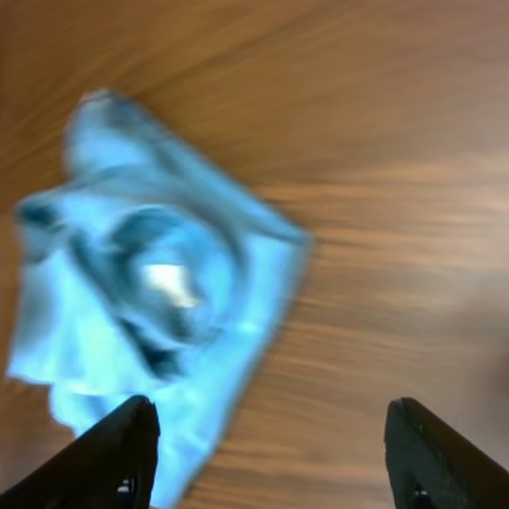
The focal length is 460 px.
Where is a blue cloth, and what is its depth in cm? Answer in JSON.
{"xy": [166, 259], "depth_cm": 29.1}
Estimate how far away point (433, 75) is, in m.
0.23
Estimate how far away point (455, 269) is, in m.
0.23
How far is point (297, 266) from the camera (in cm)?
27.6
